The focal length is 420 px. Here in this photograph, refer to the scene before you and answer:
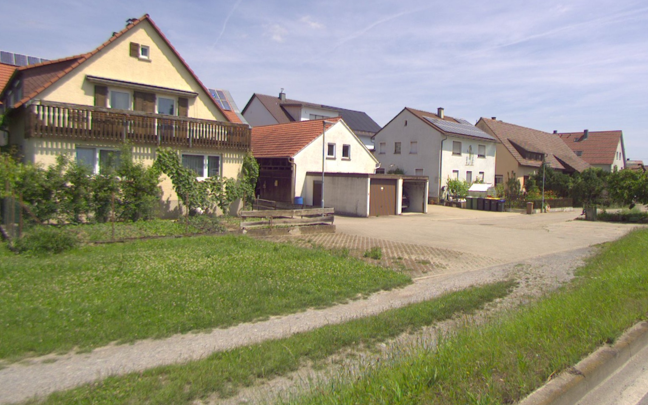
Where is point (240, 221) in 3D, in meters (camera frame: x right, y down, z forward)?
(-3.19, 0.71, 16.64)

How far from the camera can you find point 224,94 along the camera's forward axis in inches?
1707

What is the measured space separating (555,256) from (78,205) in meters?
16.0

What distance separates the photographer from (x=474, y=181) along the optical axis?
41.5 metres

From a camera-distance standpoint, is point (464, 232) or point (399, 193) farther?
point (399, 193)

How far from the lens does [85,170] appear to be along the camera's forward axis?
51.5 ft

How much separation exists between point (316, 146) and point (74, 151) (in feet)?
50.8

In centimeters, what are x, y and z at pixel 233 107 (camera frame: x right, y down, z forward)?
(-898, -912, 4243)

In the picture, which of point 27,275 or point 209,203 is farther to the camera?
point 209,203

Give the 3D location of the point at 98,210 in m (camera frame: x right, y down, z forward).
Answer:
(-8.65, 0.28, 16.77)

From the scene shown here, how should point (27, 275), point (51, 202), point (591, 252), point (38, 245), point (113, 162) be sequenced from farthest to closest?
point (113, 162) > point (51, 202) > point (591, 252) > point (38, 245) > point (27, 275)

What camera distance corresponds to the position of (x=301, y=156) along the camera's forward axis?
28.9 metres

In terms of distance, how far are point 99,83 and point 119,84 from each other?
813mm

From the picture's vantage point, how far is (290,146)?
29.7 metres

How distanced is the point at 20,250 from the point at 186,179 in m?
9.04

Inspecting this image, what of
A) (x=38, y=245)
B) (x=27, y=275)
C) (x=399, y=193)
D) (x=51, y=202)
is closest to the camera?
(x=27, y=275)

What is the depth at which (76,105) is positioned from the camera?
1680 centimetres

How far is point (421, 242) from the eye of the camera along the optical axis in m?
14.0

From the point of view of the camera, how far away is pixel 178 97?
2164 centimetres

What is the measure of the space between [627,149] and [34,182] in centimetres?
8903

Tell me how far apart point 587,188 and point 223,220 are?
41350 mm

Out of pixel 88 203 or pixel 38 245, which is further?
pixel 88 203

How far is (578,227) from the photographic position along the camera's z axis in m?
20.6
